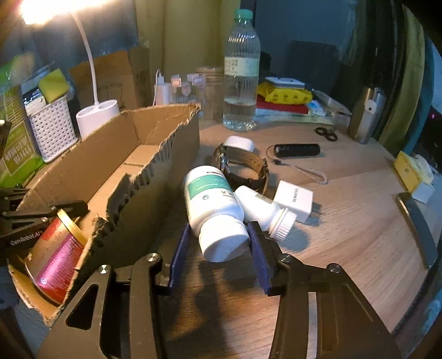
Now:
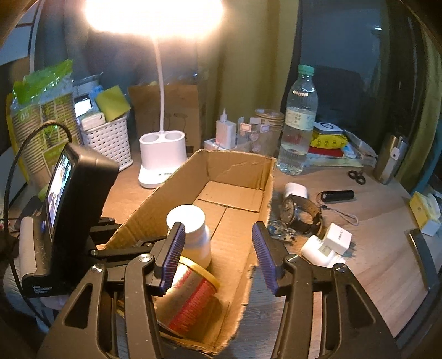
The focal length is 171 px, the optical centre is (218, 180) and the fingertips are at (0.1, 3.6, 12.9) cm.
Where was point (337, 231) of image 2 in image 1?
[289, 190]
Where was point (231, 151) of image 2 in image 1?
[154, 107]
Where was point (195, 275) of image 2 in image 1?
[63, 227]
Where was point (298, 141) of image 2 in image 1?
[240, 91]
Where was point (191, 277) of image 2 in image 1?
[58, 230]
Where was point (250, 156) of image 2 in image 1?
[172, 109]
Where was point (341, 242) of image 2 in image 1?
[297, 203]
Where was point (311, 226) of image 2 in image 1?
[249, 181]
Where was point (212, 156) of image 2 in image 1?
[138, 116]
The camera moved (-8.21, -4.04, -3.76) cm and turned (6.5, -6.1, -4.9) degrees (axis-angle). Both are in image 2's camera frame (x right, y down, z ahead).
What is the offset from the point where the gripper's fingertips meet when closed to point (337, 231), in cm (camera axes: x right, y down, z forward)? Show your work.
In image 1: (289, 190)
Lens distortion: too large to triangulate
Estimated depth: about 19.9 cm
Right of the camera: about 17.5 cm
Down from the camera: about 7.6 cm
From the fingertips = (right, down, depth) - fingertips = (17.5, 7.6, 19.9) - (0.1, 3.6, 12.9) = (17.4, 4.0, 7.0) cm
Would closing now pinch that exact spot? no
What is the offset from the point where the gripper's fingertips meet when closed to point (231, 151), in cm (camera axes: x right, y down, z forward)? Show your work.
In image 1: (154, 107)
Lens distortion: too large to triangulate
Estimated depth: about 27.7 cm
Right of the camera = (x - centre x) * depth / focal length = (231 - 218) * 27.7 / 171 = 2.1 cm
Down from the camera = (y - centre y) * depth / focal length = (151 - 180) * 27.7 / 171 = -4.7 cm
From the fingertips = (right, down, depth) - fingertips = (2.1, -4.7, 27.7) - (0.1, 3.6, 12.9) = (2.0, -8.3, 14.8) cm
Would closing now pinch that exact spot? no
